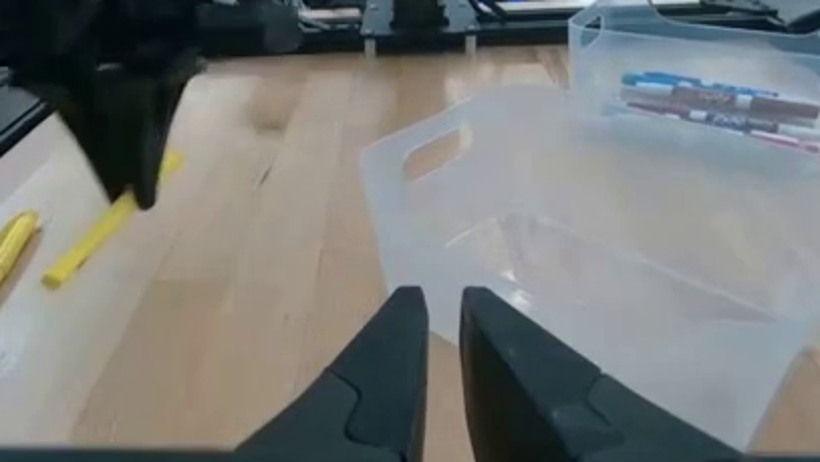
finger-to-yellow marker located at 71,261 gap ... 34.6 cm
